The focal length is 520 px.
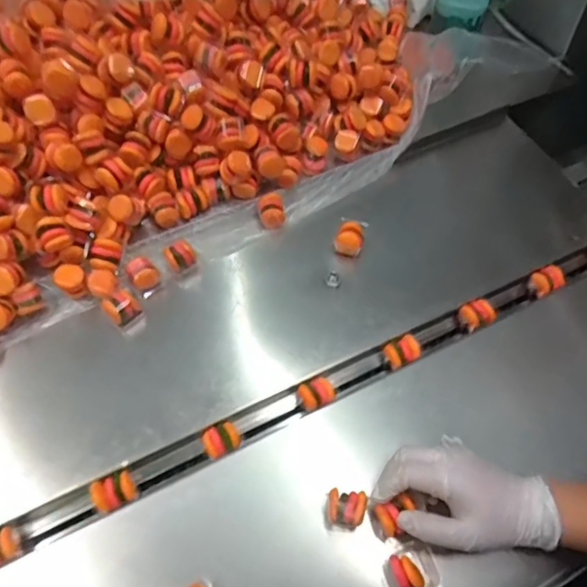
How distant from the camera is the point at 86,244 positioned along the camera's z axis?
1.874 ft

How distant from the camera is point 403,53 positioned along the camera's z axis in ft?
2.455

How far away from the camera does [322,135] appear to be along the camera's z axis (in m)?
0.675

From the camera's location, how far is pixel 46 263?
58.0 centimetres

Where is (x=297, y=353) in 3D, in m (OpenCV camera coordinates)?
(0.005, 0.069, 0.590)

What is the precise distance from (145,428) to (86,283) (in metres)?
0.169

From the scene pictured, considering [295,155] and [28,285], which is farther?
[295,155]

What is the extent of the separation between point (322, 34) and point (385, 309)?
0.387 meters

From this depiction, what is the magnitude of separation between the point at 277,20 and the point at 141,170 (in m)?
0.264

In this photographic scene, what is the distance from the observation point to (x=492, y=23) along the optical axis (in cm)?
86.5

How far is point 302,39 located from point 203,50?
131 millimetres

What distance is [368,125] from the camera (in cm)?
67.4

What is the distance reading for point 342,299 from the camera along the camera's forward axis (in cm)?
58.2

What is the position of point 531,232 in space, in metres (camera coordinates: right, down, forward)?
(0.353, -0.090, 0.768)

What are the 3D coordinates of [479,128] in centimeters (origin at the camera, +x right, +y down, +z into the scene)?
(25.2, -22.2, 71.8)

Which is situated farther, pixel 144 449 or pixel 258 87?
pixel 258 87

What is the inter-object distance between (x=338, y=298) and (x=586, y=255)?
0.320 meters

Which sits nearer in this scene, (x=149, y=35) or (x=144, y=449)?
(x=144, y=449)

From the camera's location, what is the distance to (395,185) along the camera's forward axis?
75.6cm

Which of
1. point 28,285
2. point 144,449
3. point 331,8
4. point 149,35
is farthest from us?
point 331,8

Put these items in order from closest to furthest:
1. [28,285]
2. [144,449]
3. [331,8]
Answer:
[144,449] < [28,285] < [331,8]

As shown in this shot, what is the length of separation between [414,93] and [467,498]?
511 millimetres

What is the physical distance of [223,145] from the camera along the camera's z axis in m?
0.613
